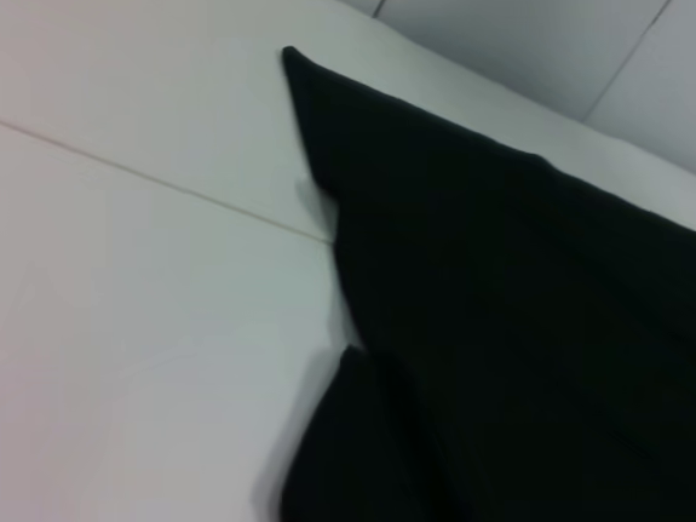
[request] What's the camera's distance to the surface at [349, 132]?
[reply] 0.539 meters
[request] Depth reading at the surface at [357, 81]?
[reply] 0.639 meters
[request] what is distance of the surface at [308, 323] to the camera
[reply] 0.335 meters
